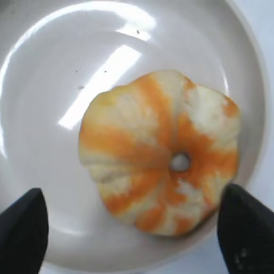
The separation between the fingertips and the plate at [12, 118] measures 140 millimeters.
